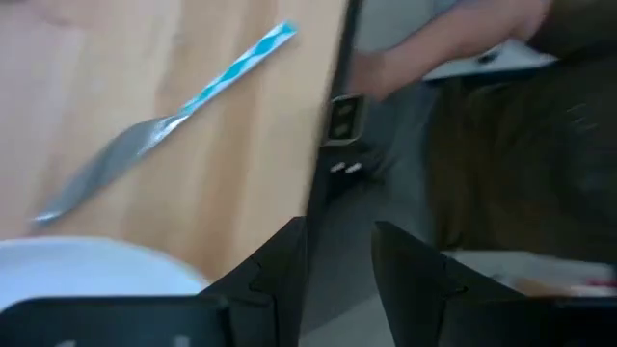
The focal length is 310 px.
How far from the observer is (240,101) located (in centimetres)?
30.7

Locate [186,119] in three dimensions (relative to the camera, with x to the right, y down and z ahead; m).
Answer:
(-0.110, -0.050, 0.273)

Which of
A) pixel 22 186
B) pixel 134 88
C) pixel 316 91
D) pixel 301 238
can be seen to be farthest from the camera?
pixel 316 91

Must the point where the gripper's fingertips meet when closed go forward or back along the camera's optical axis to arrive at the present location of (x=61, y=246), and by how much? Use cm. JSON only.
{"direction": "forward", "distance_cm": 9.4}

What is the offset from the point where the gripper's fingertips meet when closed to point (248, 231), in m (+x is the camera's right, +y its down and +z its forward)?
(-0.072, 0.036, 0.199)

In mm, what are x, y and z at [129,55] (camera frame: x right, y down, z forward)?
(-145, -96, 246)

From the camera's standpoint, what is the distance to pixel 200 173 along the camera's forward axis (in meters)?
0.279

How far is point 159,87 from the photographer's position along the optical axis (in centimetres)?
26.0

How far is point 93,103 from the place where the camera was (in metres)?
0.230

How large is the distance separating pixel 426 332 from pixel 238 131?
0.268 metres

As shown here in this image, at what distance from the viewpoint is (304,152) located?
13.90 inches

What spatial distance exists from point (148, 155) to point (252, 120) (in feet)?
0.338

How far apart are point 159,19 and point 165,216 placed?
0.167 m

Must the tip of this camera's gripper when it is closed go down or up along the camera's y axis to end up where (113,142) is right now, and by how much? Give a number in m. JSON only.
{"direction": "up", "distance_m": 0.045}

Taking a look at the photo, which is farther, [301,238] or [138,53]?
[138,53]

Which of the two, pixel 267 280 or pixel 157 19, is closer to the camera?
pixel 267 280

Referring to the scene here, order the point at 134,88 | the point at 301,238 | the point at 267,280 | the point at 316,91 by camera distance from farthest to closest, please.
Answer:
1. the point at 316,91
2. the point at 134,88
3. the point at 301,238
4. the point at 267,280

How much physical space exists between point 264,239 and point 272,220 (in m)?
0.021

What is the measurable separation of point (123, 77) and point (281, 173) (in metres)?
0.165

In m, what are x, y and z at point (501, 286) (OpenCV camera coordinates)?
(0.040, 0.023, 0.064)

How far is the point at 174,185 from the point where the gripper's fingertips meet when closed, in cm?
20.1

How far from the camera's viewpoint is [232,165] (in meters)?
0.299

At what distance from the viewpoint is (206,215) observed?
283 millimetres

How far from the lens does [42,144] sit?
0.212 m

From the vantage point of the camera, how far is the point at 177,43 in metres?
0.271

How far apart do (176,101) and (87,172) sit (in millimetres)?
89

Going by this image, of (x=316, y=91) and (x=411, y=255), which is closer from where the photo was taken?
(x=411, y=255)
